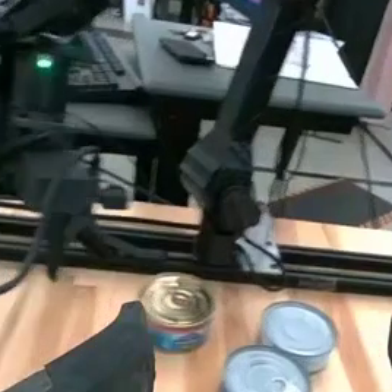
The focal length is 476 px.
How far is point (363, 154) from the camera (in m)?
3.61
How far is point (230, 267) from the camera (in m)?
0.62
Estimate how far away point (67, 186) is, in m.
0.37
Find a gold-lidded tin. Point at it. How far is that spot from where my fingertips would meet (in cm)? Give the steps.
Where the fingertips would meet: at (279, 328), depth ≈ 10.9 cm
Gold-lidded tin: at (179, 312), depth ≈ 49.8 cm
Ahead = object depth - fingertip depth = 49.8 - 10.9 = 38.9 cm
Right of the fingertips ≈ -6.8 cm
Down from the fingertips ≈ 4.9 cm
Straight-line distance = √(ahead² + right² + down²) = √(38.9² + (-6.8)² + 4.9²) = 39.8 cm
